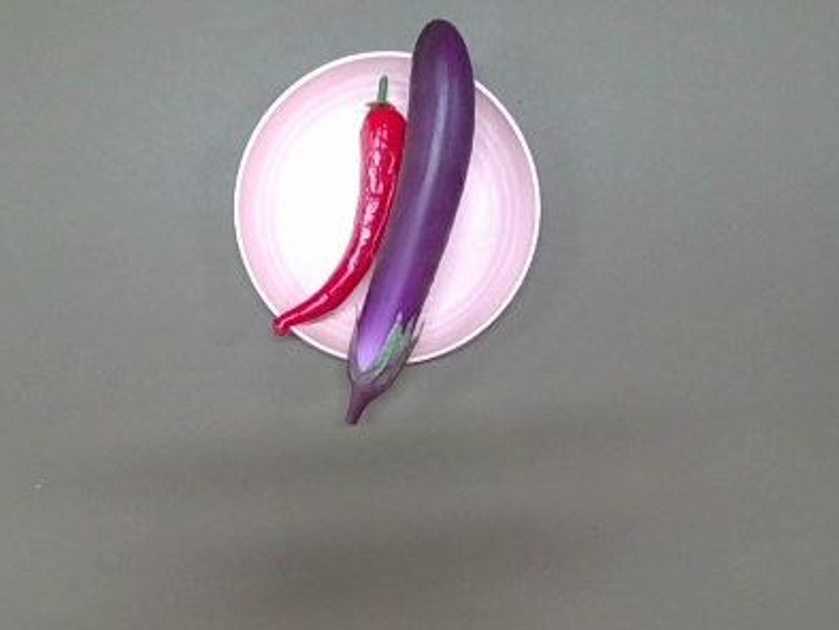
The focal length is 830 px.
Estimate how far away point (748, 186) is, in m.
0.55
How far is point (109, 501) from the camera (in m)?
0.59
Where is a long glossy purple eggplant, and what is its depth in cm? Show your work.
Pixel: (409, 179)
Edge pixels: (381, 392), (457, 32)
Span in pixels = √((457 - 381)² + (392 - 32)²) = 368 px
Actual span ≈ 22.0 cm
Depth = focal length × actual span / span in pixels = 830 × 22.0 / 368 = 49.6 cm
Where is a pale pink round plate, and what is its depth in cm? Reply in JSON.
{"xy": [273, 194], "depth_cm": 54.3}
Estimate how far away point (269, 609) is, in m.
0.60
